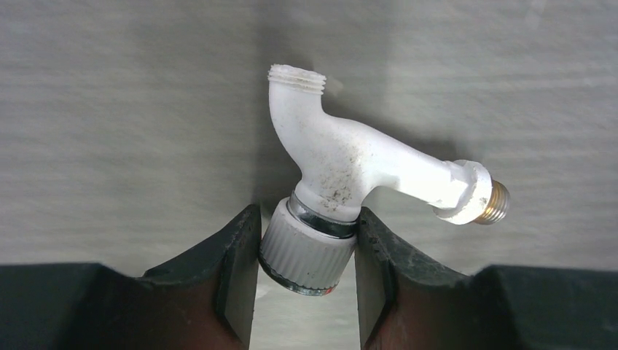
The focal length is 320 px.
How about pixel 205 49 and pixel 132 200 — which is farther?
pixel 132 200

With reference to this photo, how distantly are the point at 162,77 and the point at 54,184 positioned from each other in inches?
2.70

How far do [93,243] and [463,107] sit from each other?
179mm

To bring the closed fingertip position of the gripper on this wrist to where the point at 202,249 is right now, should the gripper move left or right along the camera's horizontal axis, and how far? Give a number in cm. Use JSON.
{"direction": "left", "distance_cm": 2.8}

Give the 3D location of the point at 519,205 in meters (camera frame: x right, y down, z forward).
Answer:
(0.109, 0.015, 0.162)

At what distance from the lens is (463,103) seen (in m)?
0.13

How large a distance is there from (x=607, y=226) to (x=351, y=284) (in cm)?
14.8

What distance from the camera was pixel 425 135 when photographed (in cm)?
13.7

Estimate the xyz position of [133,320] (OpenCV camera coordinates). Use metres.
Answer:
(-0.026, 0.021, 0.046)

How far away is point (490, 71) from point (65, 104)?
0.539 feet

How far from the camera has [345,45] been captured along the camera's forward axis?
11.5cm

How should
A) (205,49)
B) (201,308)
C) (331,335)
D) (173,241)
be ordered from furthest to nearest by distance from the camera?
(331,335)
(173,241)
(205,49)
(201,308)

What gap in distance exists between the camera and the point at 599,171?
0.16 m

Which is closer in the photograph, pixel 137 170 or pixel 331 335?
pixel 137 170

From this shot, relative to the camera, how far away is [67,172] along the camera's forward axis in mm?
129

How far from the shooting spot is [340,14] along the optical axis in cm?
11.0

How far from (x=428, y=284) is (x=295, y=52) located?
92 millimetres

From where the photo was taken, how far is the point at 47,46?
10.6cm

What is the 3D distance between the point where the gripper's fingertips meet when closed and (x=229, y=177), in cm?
3.8

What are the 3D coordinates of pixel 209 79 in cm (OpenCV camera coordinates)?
(-3.7, -3.6, 11.7)

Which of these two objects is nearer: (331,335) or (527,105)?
(527,105)

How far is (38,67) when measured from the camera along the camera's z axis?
0.358 ft

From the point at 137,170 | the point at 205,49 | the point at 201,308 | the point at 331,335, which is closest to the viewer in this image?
the point at 201,308

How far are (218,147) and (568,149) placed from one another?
0.16m

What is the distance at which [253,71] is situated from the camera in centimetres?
11.7

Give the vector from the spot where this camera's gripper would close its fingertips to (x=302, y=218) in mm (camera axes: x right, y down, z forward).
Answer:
(0, -2, -31)

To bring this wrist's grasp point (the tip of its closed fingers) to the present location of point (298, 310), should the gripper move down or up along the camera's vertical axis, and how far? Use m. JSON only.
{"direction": "down", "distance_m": 0.062}
